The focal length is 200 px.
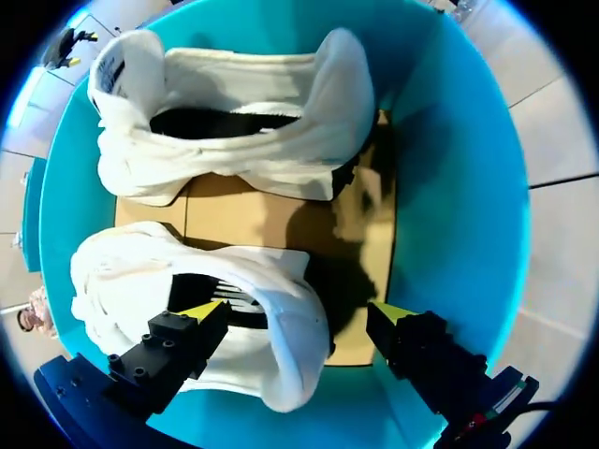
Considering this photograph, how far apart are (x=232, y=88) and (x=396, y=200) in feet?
0.572

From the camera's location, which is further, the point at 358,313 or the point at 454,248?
the point at 358,313

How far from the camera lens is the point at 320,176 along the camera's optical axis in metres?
0.137

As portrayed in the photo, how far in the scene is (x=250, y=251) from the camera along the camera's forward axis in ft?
0.551

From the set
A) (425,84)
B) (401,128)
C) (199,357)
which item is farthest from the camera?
(401,128)

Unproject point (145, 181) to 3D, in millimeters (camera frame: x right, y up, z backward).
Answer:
(-116, 36, -115)

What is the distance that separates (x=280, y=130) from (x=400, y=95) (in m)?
0.146

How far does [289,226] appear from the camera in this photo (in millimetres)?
179

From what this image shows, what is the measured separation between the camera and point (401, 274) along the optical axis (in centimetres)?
15.0

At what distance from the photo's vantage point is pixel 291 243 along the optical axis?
17.8 cm

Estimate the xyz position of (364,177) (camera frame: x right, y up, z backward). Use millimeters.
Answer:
(63, 49, -174)

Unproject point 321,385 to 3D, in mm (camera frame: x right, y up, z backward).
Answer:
(22, -145, -140)

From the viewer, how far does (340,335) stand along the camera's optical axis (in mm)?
174

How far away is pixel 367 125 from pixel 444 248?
8.5cm

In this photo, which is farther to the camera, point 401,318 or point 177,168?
point 177,168

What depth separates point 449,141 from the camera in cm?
8.4

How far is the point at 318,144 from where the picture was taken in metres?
0.096

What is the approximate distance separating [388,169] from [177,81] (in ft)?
0.661

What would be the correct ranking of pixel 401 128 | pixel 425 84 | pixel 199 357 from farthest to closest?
pixel 401 128 → pixel 425 84 → pixel 199 357

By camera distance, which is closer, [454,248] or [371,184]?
[454,248]

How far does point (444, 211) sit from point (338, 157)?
7.5 cm

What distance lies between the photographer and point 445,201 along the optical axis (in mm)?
96
